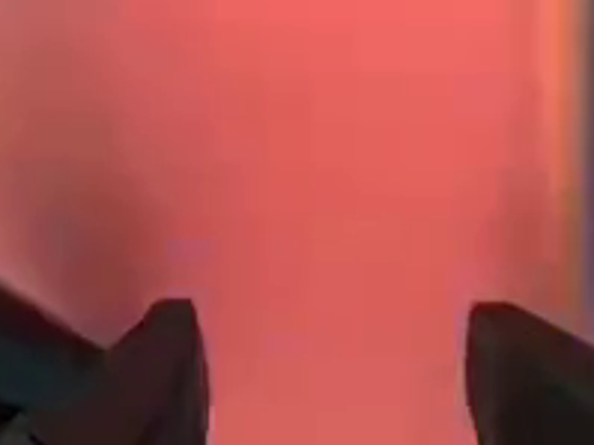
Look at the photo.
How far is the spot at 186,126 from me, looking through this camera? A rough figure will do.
16 centimeters

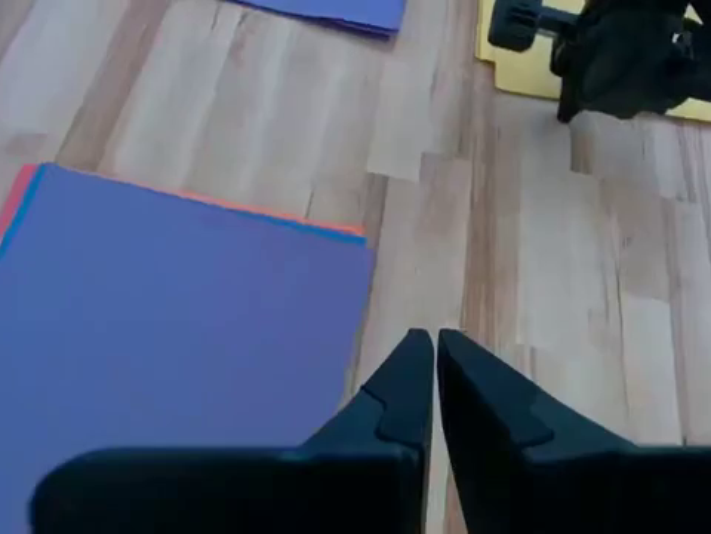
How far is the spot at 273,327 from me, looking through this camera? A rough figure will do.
33 centimeters

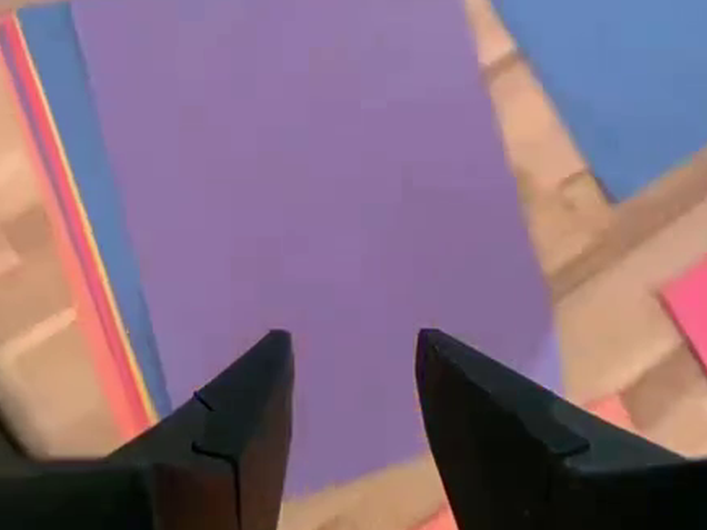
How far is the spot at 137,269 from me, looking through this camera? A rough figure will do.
29 centimeters

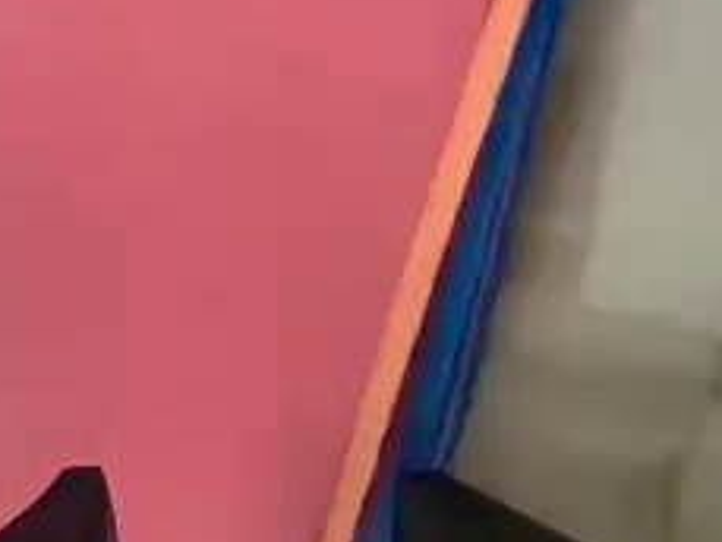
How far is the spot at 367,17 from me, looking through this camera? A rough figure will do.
11 centimeters

